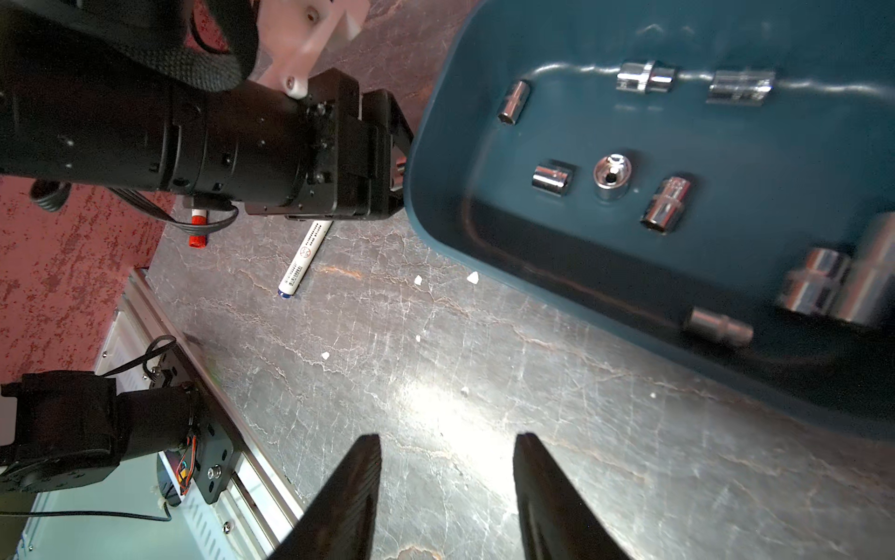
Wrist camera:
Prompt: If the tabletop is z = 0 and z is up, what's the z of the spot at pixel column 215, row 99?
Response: 157 millimetres

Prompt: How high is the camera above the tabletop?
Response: 218 millimetres

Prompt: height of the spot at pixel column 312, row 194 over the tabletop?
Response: 108 millimetres

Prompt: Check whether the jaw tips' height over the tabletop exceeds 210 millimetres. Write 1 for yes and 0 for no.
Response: 0

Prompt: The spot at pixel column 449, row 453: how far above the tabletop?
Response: 0 millimetres

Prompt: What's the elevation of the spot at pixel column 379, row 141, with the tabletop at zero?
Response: 91 millimetres

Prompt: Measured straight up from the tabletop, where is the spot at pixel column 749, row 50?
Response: 18 millimetres

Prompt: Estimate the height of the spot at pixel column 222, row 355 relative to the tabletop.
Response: 0 millimetres

